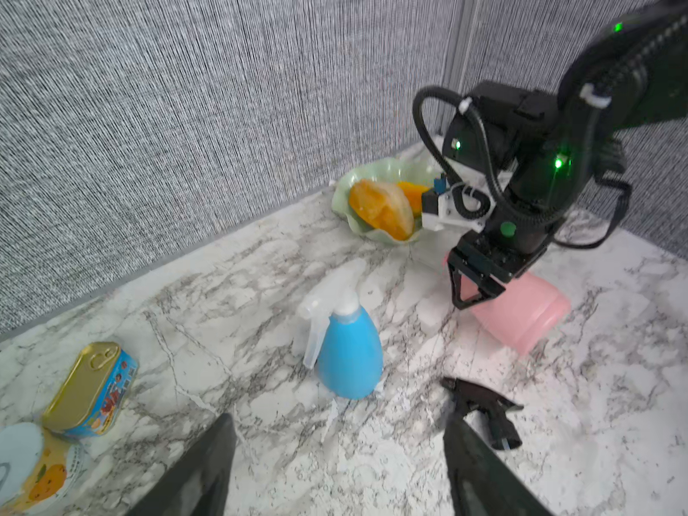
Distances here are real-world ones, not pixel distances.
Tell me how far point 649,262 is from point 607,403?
10.39 inches

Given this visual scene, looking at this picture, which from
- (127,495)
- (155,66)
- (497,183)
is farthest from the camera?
(155,66)

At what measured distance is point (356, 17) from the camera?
20.74 inches

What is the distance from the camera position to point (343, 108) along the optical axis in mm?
609

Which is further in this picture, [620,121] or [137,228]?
[137,228]

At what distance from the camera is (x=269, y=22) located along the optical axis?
1.498 ft

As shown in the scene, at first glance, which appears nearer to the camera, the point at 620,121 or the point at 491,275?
the point at 620,121

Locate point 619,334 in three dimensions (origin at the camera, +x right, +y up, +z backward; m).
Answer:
(0.370, -0.096, -0.399)

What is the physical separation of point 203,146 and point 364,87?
346 millimetres

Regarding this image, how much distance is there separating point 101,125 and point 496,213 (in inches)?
21.02

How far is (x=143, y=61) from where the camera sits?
0.40m

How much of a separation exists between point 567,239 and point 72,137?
2.584ft

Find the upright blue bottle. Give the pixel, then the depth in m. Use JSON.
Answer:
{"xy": [351, 353], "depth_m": 0.296}

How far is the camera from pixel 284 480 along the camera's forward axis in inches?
11.94

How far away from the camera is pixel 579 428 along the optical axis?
331 millimetres

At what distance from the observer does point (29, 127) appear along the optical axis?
0.37m

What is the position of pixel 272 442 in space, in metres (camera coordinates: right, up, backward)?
(-0.083, -0.200, -0.325)

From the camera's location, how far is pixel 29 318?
1.418 feet
